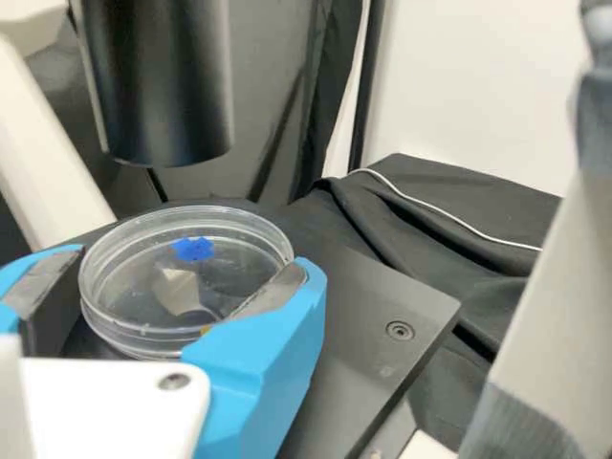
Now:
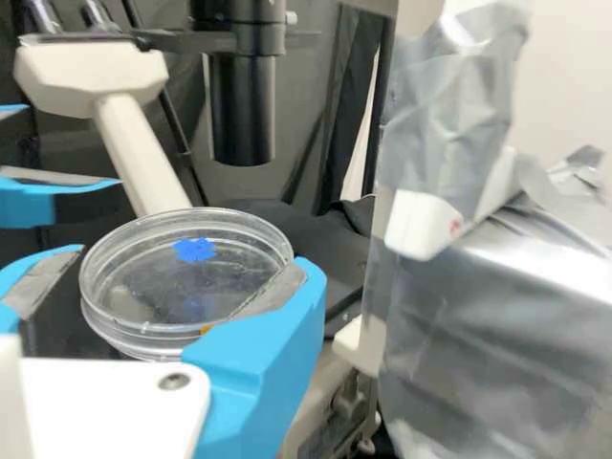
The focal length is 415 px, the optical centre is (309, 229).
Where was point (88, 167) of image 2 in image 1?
hidden
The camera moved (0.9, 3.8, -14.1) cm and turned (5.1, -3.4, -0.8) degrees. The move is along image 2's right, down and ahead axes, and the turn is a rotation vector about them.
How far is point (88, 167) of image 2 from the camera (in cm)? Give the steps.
Match in image 1: hidden, so can't triangulate
Depth by eye ≈ 83.0 cm
